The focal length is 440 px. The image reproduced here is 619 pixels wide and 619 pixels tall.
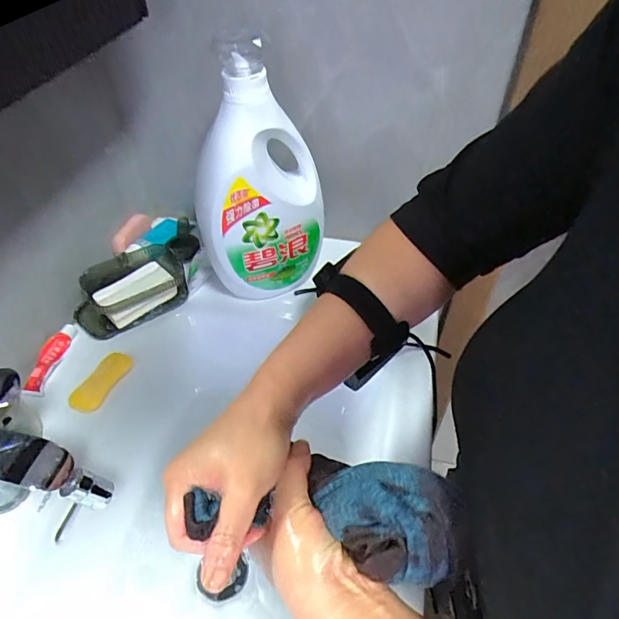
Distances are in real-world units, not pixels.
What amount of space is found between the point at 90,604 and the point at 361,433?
1.165ft

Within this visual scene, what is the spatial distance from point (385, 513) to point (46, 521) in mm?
421

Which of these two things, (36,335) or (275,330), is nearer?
(36,335)

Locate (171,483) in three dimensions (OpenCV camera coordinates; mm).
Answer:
(-92, 115, 293)

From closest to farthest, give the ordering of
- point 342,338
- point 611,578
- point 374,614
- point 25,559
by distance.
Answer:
1. point 611,578
2. point 374,614
3. point 342,338
4. point 25,559

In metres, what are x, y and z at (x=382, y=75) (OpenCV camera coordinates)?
(0.107, -0.345, 0.649)

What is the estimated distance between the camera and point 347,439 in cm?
58.2

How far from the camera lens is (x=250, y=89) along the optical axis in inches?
18.62

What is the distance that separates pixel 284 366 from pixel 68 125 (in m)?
0.505

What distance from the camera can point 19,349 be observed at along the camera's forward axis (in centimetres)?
54.8

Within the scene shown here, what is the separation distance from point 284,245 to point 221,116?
0.185 meters

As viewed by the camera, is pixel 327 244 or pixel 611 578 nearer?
pixel 611 578

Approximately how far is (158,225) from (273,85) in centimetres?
34.2

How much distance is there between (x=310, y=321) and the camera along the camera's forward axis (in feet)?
1.123

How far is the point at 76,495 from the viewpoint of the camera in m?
0.405

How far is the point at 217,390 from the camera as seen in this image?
26.63 inches

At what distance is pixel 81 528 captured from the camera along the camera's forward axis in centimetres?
50.6

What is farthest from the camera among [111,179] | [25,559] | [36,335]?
[111,179]

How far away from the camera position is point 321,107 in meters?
0.618

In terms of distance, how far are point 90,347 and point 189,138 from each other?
14.43 inches

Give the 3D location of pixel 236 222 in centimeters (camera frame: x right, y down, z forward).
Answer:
(-9.1, -10.9, 55.3)

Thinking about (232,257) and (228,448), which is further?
(232,257)

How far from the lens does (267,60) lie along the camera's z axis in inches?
18.98
